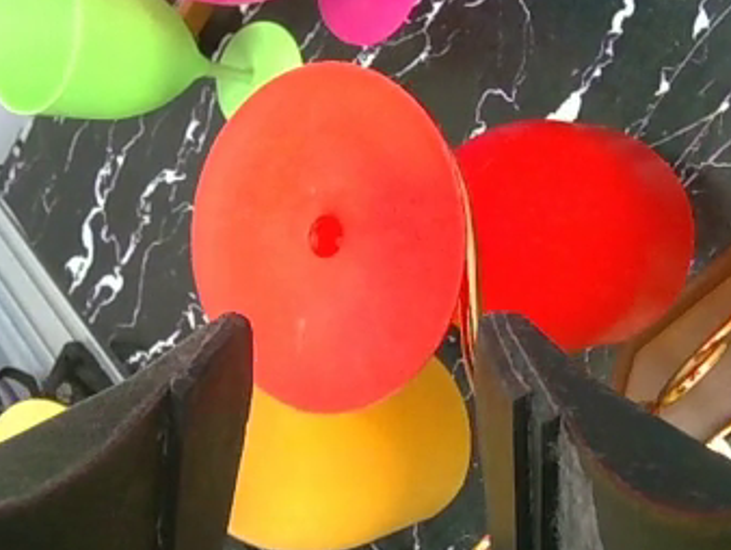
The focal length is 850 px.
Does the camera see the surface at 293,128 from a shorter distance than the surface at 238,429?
No.

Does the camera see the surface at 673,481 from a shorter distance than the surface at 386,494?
Yes.

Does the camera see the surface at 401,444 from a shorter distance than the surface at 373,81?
No.

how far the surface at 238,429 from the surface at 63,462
6.2 centimetres.

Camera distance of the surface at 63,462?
8.3 centimetres.

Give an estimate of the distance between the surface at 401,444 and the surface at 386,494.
1.9 centimetres.

